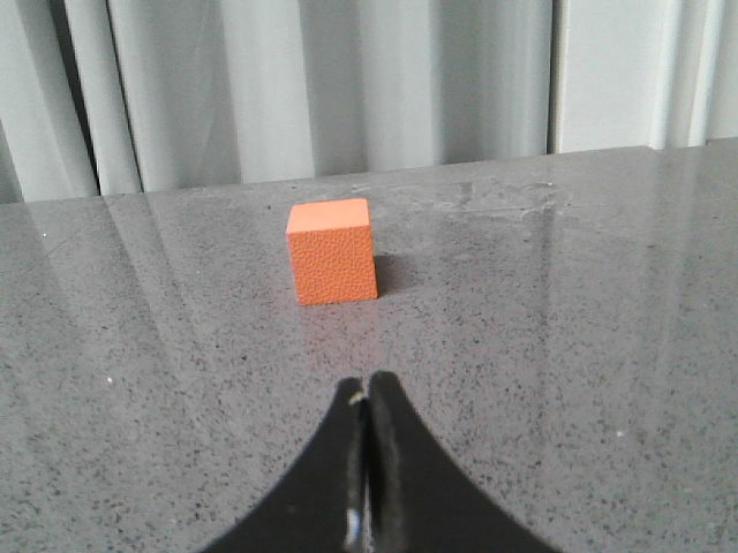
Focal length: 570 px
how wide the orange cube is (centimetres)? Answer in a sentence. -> The orange cube is approximately 5.8 cm in width.
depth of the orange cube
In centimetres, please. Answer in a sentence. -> The orange cube sits 39.6 cm from the camera.
